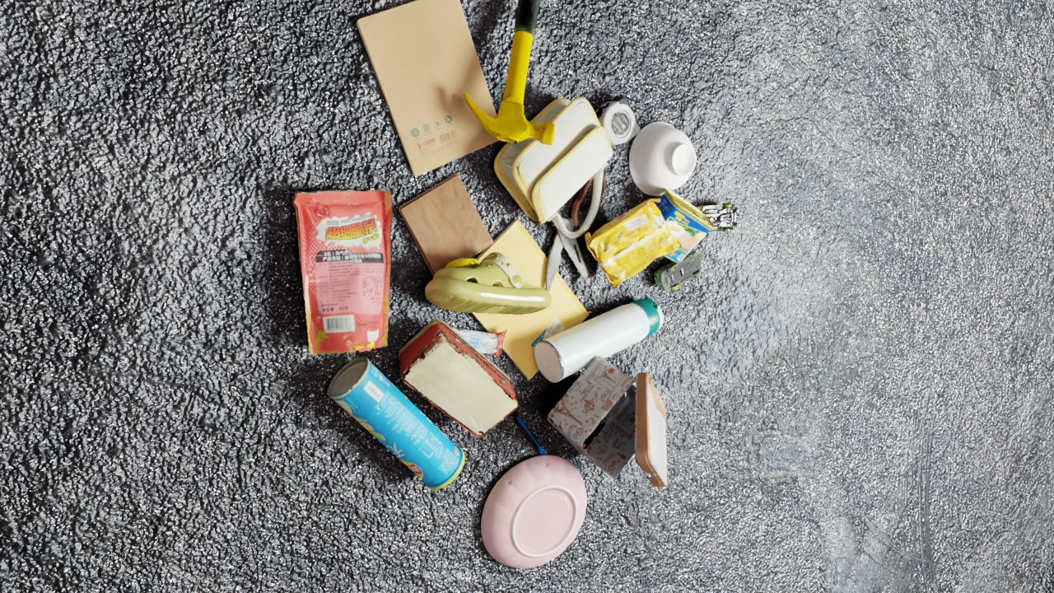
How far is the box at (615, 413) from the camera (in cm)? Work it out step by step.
Opposite edges: (607, 361), (607, 474)
Real span: about 17.1 cm
Span in the image = 474 - 361 = 113 px
Focal length: about 760 px
Distance from the camera = focal length * real span / span in the image = 760 * 17.1 / 113 = 115.0 cm
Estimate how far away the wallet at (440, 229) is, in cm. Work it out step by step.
Opposite edges: (435, 185), (473, 257)
Real span: about 11.2 cm
Span in the image = sqrt((473 - 435)^2 + (257 - 185)^2) = 81 px
Distance from the camera = focal length * real span / span in the image = 760 * 11.2 / 81 = 105.1 cm
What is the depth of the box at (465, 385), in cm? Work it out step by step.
Opposite edges: (408, 341), (503, 419)
Real span: about 17.1 cm
Span in the image = sqrt((503 - 408)^2 + (419 - 341)^2) = 123 px
Distance from the camera = focal length * real span / span in the image = 760 * 17.1 / 123 = 105.7 cm
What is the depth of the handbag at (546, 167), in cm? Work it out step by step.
Opposite edges: (510, 195), (595, 114)
Real span: about 16.9 cm
Span in the image = sqrt((595 - 510)^2 + (195 - 114)^2) = 117 px
Distance from the camera = focal length * real span / span in the image = 760 * 16.9 / 117 = 109.8 cm
